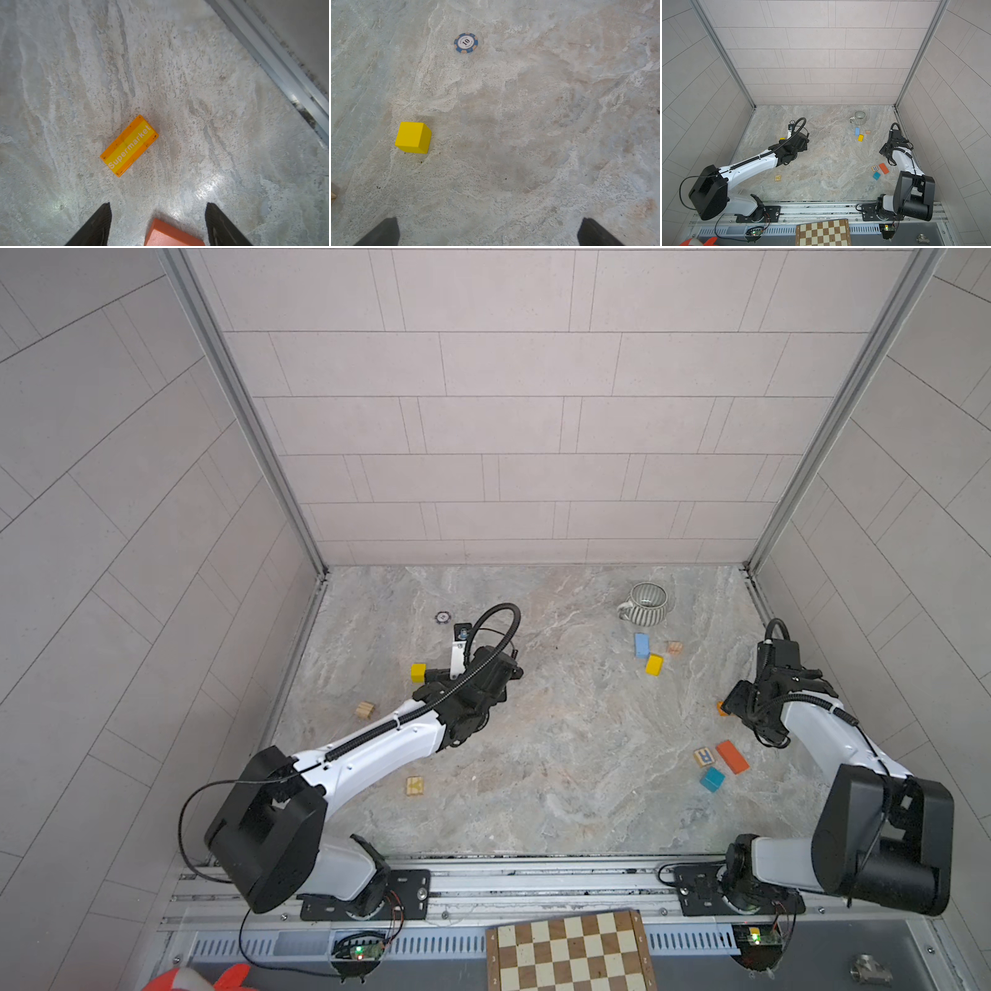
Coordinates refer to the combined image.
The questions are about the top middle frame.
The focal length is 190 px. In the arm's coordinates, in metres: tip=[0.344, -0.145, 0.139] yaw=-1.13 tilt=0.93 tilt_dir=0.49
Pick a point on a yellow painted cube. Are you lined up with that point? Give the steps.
Yellow painted cube: at (413, 138)
Where the gripper would land if it went straight down: (493, 224)
Gap right in the image ≈ -0.095 m
Gap up in the image ≈ 0.088 m
Image right, in the arm's axes = (cos(yaw), sin(yaw)) = (cos(-1.13), sin(-1.13)) = (0.427, -0.904)
Image up, in the arm's axes = (-sin(yaw), cos(yaw)) = (0.904, 0.427)
Move = gap right * image right + gap up * image up = -0.095 * (0.427, -0.904) + 0.088 * (0.904, 0.427) = (0.039, 0.123) m
New position = tip + move = (0.344, -0.145) + (0.039, 0.123) = (0.383, -0.022) m
Length of the move = sqrt(0.039^2 + 0.123^2) = 0.129 m
Lined up (within 0.02 m)? 0.129 >= 0.02, so no
